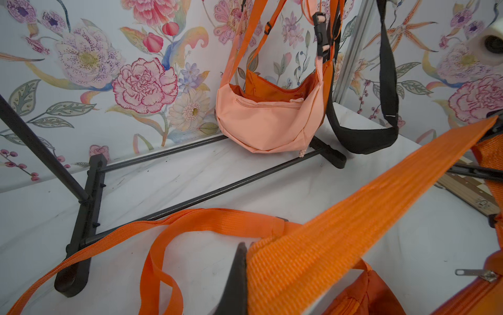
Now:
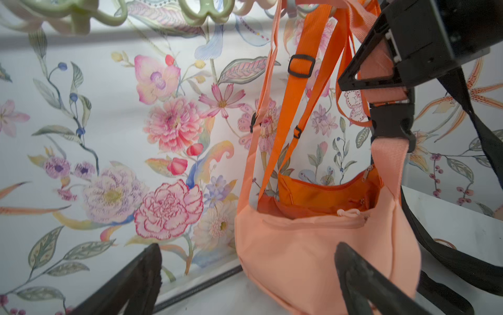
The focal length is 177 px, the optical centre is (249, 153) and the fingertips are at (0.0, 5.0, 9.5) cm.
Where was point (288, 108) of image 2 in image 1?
[259, 2]
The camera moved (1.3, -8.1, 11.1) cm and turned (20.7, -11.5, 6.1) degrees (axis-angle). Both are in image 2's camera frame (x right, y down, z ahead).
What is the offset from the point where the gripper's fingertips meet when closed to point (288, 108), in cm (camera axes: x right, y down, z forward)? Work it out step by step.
Same point in image 1: (259, 2)
Lens distortion: small, but non-square pixels can throw off triangulation
Depth ~ 30.7 cm
Right of the camera ~ 6.8 cm
Down from the camera ~ -7.4 cm
From the fingertips = (right, down, depth) - fingertips = (6.8, -7.4, 30.7) - (0.0, 5.0, 9.5) = (6.8, -12.4, 21.2) cm
Between the fingers? no
